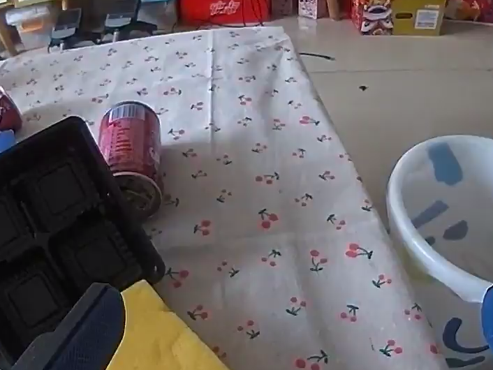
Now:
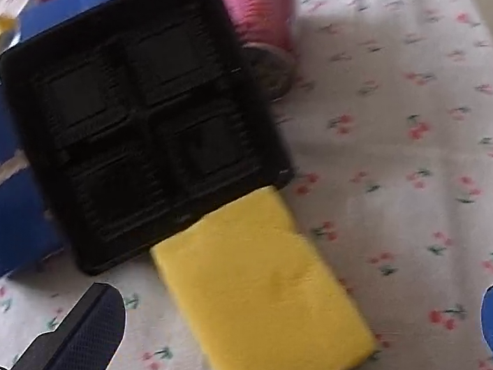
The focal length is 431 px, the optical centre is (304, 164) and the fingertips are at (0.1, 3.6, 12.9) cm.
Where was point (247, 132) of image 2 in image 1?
[127, 245]
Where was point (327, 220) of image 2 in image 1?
[199, 303]
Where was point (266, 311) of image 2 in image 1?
out of view
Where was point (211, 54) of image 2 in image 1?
[91, 186]
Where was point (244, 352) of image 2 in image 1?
out of view
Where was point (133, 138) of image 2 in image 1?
[40, 258]
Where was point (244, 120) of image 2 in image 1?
[123, 236]
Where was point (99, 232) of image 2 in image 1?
[24, 335]
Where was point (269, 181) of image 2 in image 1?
[147, 279]
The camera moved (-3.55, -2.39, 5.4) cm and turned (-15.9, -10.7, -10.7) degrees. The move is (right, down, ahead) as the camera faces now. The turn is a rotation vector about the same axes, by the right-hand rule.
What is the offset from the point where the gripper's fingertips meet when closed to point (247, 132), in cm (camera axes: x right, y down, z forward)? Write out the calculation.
In image 1: (127, 245)
Lens distortion: too large to triangulate
Depth ≈ 20.5 cm
Right of the camera = (x - centre x) × depth / focal length = (247 - 304) × 20.5 / 431 = -2.7 cm
Down from the camera = (y - centre y) × depth / focal length = (132 - 164) × 20.5 / 431 = -1.5 cm
Offset = (right, down, depth) - fingertips = (-2.7, -1.5, 20.5) - (0.1, 3.6, 12.9) = (-2.8, -5.1, 7.6) cm
Would the fingertips close on that exact spot? no
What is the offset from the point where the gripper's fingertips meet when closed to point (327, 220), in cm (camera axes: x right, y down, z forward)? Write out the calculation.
In image 1: (199, 303)
Lens distortion: too large to triangulate
Depth ≈ 21.8 cm
Right of the camera = (x - centre x) × depth / focal length = (327 - 304) × 21.8 / 431 = 1.2 cm
Down from the camera = (y - centre y) × depth / focal length = (220 - 164) × 21.8 / 431 = 2.8 cm
Offset = (right, down, depth) - fingertips = (1.2, 2.8, 21.8) - (0.1, 3.6, 12.9) = (1.1, -0.8, 8.9) cm
Would the fingertips close on that exact spot? no
